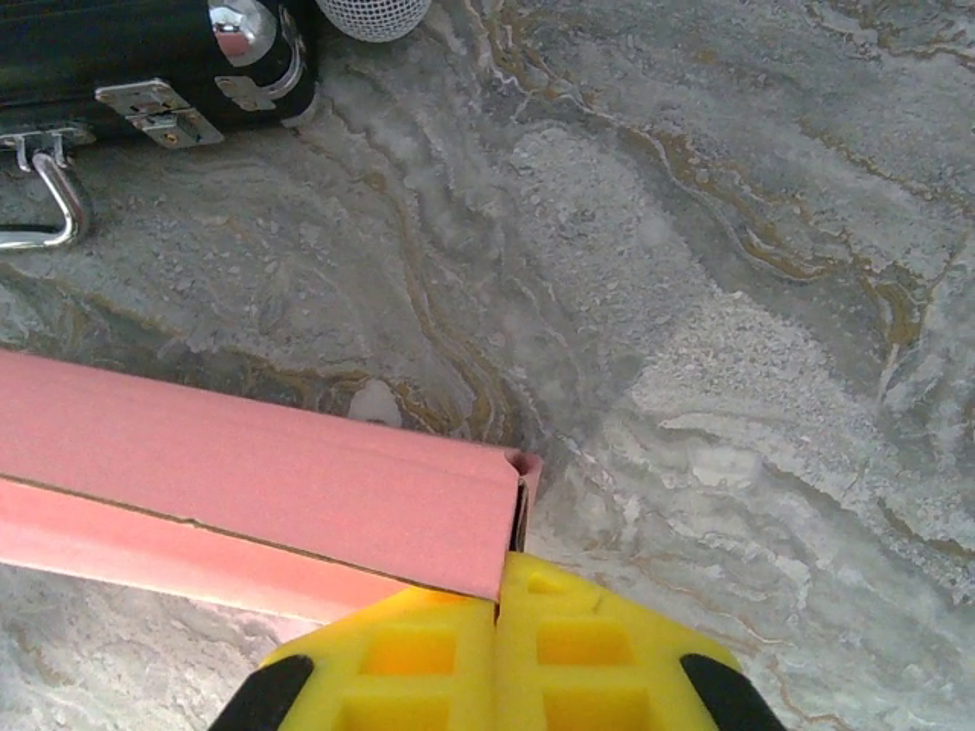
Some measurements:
- Figure out whether the black case located at (174, 72) lies left or right of the hand.
= left
- Tell me how much farther the gripper must advance to line up with the black case located at (174, 72). (in centimeters) Just the number.
= 15.2
